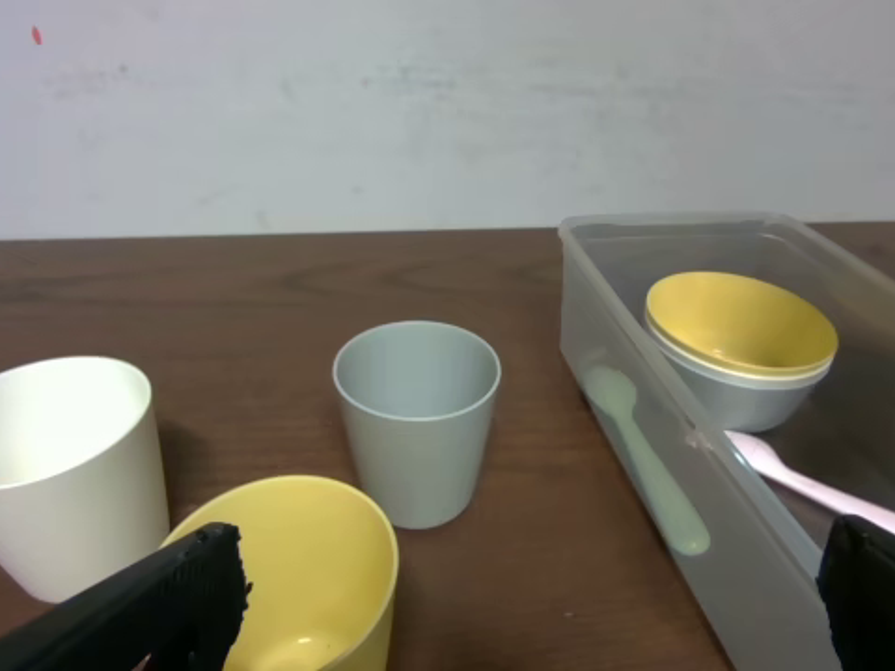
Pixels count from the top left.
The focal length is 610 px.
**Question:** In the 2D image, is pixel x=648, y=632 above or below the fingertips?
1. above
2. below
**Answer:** 2

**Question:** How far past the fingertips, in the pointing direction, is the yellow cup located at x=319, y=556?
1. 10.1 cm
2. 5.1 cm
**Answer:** 1

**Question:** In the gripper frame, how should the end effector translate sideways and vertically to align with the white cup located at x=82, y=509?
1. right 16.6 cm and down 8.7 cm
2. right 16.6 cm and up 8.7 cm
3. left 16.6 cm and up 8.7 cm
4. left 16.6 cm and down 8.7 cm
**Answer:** 4

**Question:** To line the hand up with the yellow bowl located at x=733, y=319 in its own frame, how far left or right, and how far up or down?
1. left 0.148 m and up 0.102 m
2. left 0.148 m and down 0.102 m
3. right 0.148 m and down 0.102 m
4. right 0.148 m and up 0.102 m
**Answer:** 3

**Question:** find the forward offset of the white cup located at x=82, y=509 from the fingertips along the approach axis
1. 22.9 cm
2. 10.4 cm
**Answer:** 2

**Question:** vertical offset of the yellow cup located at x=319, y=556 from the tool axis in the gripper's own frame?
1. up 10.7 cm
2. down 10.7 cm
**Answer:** 2

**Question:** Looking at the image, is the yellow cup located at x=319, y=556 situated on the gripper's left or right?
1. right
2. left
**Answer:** 2

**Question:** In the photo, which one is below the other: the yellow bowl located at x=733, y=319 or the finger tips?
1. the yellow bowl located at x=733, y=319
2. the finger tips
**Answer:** 2

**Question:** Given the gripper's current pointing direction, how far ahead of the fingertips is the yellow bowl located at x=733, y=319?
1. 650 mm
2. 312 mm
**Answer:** 2

